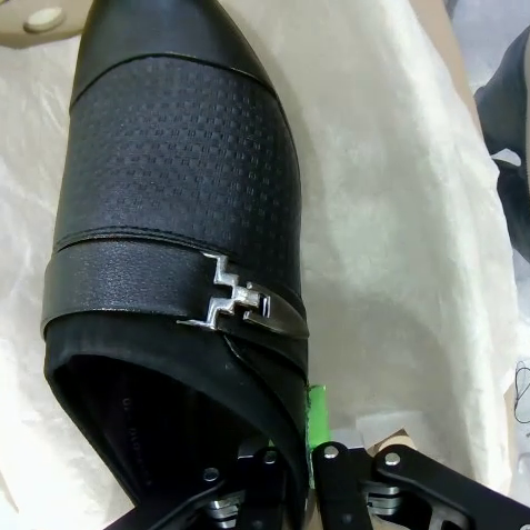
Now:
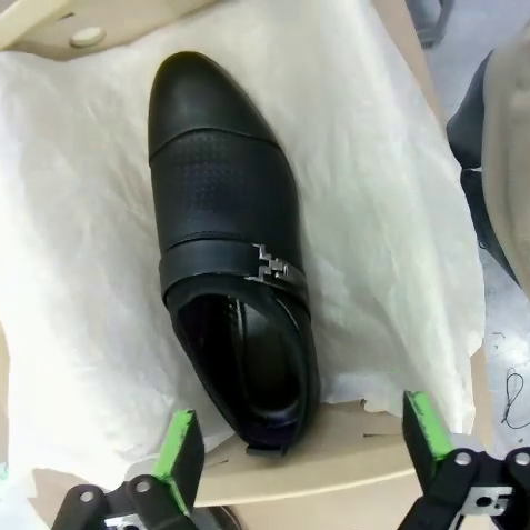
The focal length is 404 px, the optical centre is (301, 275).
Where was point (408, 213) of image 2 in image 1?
[460, 262]
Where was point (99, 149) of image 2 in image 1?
[61, 153]
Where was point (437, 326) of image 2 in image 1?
[485, 403]
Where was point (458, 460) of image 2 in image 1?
on the gripper
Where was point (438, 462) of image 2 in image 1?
on the gripper
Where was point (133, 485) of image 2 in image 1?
on the gripper
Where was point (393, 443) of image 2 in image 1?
hidden
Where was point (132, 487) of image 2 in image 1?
on the gripper
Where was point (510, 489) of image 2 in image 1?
on the gripper
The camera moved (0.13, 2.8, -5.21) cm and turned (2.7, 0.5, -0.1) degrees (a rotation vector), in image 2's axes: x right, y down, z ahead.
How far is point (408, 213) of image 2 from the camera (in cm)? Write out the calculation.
Same point in image 1: (460, 262)
Lens distortion: too large to triangulate
Depth by eye ≈ 16.9 cm
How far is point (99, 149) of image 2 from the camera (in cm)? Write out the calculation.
Same point in image 1: (61, 153)
Lens distortion: too large to triangulate
Depth by eye ≈ 25.7 cm
